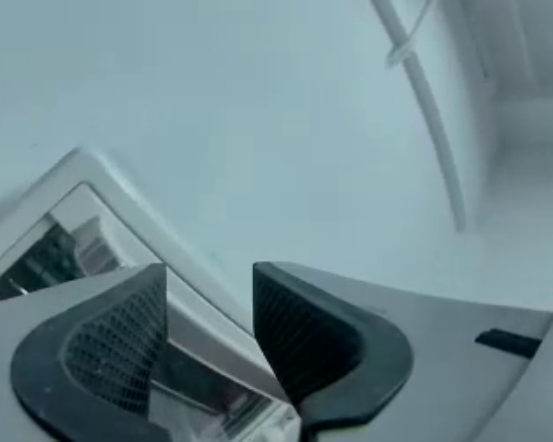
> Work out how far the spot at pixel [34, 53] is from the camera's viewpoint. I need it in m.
0.280 m
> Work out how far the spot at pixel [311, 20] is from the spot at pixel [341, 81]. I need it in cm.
20.9 cm
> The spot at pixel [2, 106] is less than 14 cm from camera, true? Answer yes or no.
No
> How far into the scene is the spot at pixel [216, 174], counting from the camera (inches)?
22.8 in
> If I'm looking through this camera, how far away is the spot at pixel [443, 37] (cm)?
110.4 cm
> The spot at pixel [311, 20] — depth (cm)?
63.3 cm
